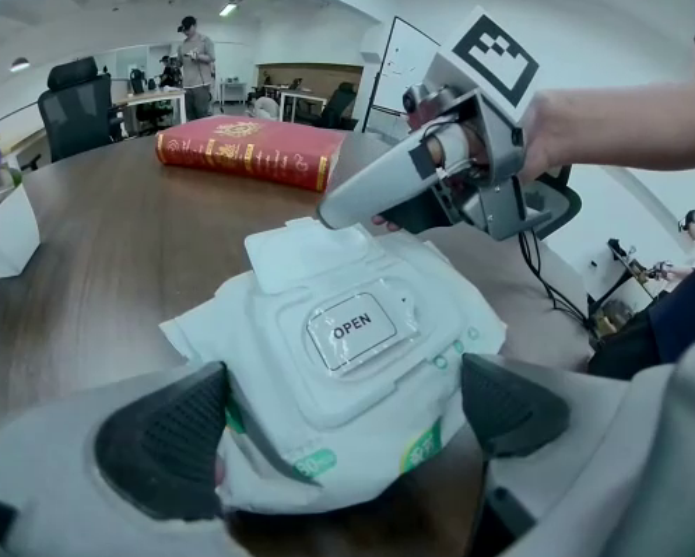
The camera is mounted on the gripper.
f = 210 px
depth of the surface at (224, 118): 307 millimetres.
depth at the surface at (269, 139): 253 millimetres.
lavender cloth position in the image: Not in view.
wet wipes pack pixel: (358, 389)
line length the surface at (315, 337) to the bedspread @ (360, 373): Not in the image.
